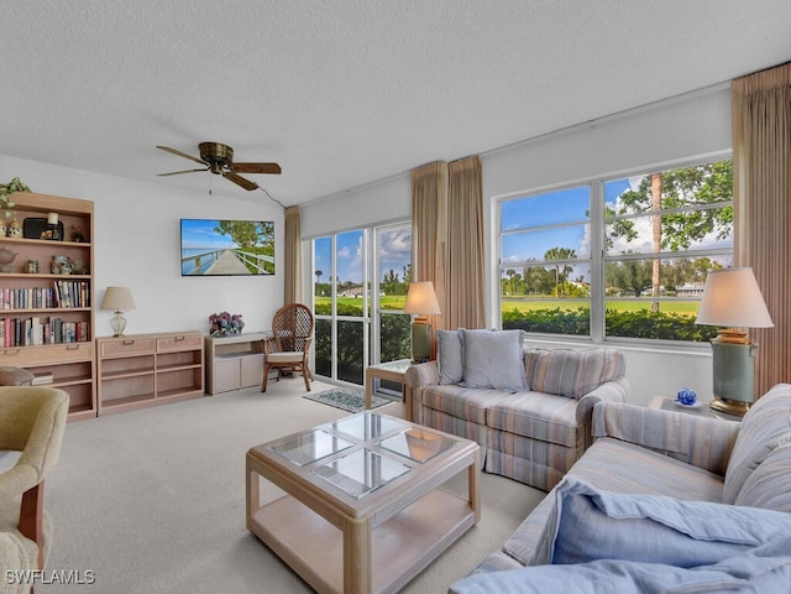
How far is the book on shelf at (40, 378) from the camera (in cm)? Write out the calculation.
Opposite edges: (30, 381), (53, 379)
Actual size ~ 22.5 cm
Apparent size = sqrt((53 - 30)**2 + (381 - 379)**2) = 23 px
Focal length ~ 360 px
Depth = focal length * actual size / apparent size = 360 * 22.5 / 23 = 352.2 cm
